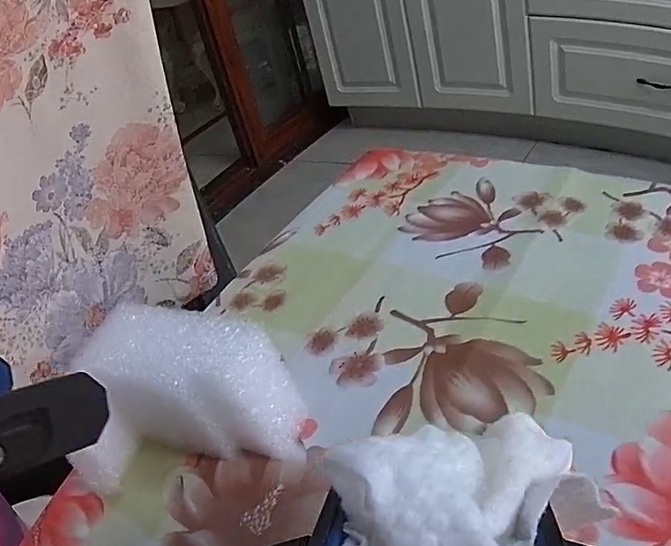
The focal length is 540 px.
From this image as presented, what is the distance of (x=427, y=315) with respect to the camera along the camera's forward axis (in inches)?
9.38

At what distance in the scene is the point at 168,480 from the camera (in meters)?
0.208

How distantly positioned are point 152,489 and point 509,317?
0.552 feet

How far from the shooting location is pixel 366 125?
6.366 ft

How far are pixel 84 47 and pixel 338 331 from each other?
0.433 meters

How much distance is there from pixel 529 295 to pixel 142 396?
0.548 feet

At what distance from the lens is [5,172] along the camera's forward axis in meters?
0.436

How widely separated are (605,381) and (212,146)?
201.6cm

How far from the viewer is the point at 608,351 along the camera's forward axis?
194 mm

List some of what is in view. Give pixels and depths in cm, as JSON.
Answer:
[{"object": "crumpled tissue", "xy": [450, 528], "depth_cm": 8.8}]

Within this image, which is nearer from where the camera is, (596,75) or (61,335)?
(61,335)

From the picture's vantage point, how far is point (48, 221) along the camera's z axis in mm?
485

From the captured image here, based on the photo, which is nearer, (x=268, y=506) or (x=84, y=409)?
(x=84, y=409)

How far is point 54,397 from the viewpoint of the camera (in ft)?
0.391

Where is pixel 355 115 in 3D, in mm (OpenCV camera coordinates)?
(58, -577, 1933)

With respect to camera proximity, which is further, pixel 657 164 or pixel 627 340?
pixel 657 164

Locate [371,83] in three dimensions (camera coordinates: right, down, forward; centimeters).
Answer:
(10.2, -65.0, 178.2)

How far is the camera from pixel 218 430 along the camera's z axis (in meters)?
0.193
